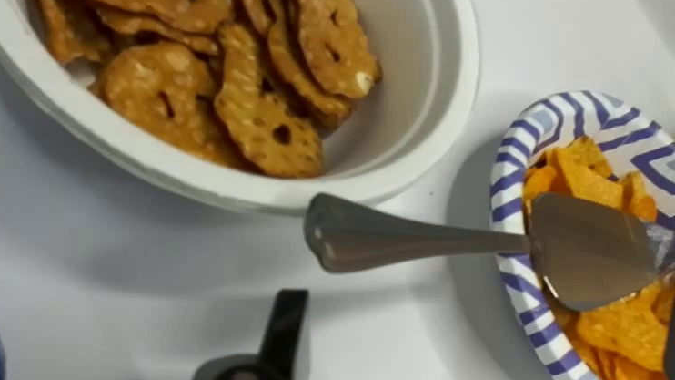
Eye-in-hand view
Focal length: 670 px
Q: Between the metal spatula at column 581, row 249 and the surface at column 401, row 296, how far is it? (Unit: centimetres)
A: 7.4 centimetres.
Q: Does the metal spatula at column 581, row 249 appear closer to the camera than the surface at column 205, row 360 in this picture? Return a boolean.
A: False
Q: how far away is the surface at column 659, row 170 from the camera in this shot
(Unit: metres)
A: 0.304 metres.
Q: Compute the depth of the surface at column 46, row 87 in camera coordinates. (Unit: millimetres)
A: 149 millimetres.
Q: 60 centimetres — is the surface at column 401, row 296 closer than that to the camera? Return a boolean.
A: True
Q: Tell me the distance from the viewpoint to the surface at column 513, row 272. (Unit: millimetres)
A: 222 millimetres.
